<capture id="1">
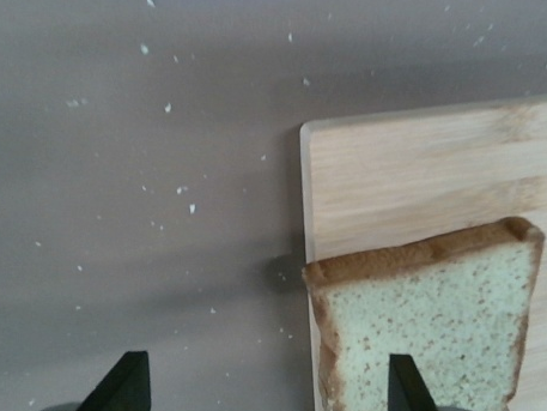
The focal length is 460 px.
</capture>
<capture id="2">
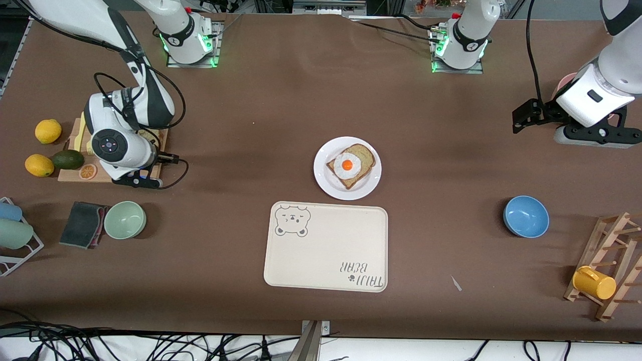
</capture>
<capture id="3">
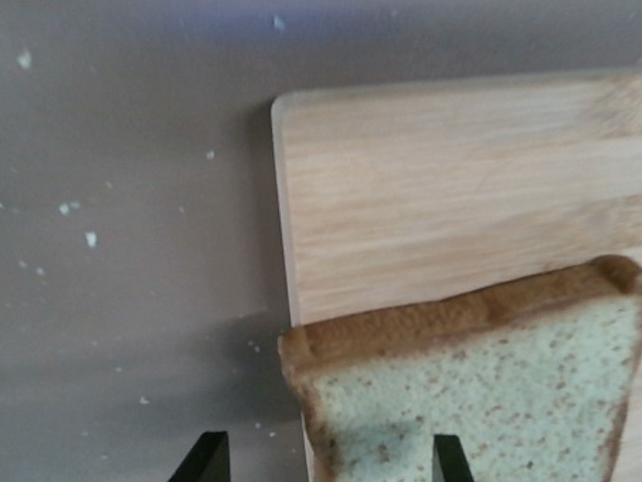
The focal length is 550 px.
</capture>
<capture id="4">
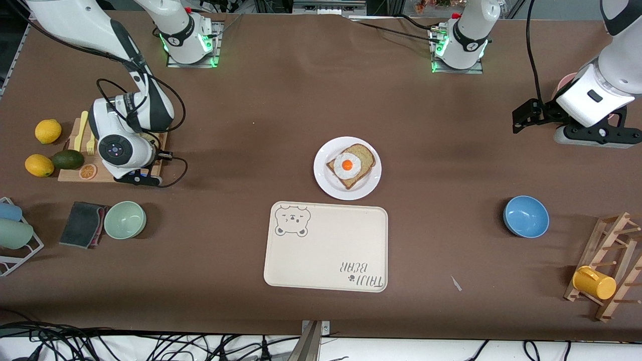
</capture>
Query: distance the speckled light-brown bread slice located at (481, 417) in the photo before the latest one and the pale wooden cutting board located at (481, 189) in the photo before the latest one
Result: 70mm.
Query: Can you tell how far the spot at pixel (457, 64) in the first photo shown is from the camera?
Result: 200mm.
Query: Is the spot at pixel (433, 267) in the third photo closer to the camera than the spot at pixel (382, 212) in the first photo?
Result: Yes.
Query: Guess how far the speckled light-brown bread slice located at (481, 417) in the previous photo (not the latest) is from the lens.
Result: 162mm.
